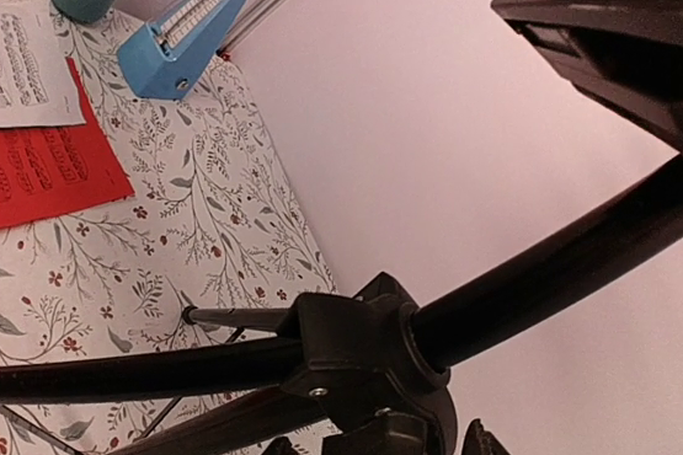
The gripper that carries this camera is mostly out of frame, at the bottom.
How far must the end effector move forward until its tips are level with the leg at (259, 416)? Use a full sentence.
The approach-axis offset between the TCP and the leg at (259, 416) is 0.029 m.
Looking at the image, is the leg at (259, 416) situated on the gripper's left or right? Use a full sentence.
From the hand's current position, the leg at (259, 416) is to the left.
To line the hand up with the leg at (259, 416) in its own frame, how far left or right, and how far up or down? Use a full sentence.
The alignment correction needed for the leg at (259, 416) in gripper coordinates is 0.041 m to the left and 0.021 m down.
